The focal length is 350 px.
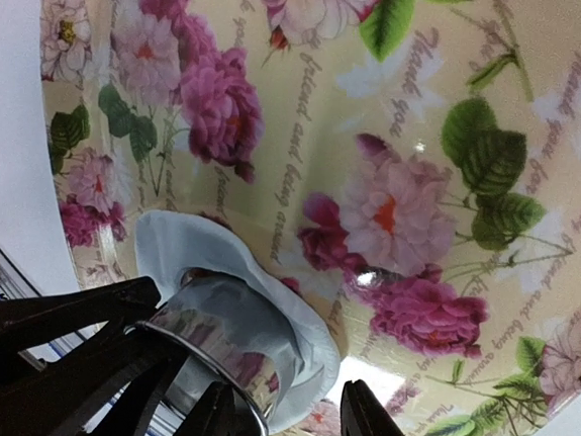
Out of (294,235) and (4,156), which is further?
(4,156)

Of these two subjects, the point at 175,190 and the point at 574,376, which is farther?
the point at 175,190

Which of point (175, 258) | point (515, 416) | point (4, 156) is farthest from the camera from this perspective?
point (4, 156)

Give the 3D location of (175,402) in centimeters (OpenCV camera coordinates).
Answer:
(-4.7, 7.5, 12.3)

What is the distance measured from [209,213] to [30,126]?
0.466ft

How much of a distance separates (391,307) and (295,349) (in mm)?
37

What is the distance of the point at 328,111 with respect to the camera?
0.262 feet

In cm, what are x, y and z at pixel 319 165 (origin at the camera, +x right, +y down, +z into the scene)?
(0.7, -1.3, 8.7)

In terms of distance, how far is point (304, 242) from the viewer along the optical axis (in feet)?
0.325

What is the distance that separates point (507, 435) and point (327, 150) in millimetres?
112

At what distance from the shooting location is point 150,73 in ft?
0.326

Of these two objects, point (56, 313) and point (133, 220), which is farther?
point (133, 220)

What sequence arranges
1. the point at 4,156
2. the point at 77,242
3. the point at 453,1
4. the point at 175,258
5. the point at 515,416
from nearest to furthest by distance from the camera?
the point at 453,1 → the point at 515,416 → the point at 175,258 → the point at 77,242 → the point at 4,156

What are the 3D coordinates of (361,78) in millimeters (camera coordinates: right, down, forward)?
(16, -31, 73)

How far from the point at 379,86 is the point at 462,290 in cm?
5.7

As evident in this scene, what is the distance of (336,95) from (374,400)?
0.246ft

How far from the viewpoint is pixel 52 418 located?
6.4 centimetres

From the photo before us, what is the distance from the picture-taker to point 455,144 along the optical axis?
0.070 metres

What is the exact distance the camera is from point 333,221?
0.092 m

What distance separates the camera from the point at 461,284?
83mm

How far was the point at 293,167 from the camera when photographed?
90 millimetres

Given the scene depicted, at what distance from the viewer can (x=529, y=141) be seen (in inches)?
2.45

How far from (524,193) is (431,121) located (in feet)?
0.090
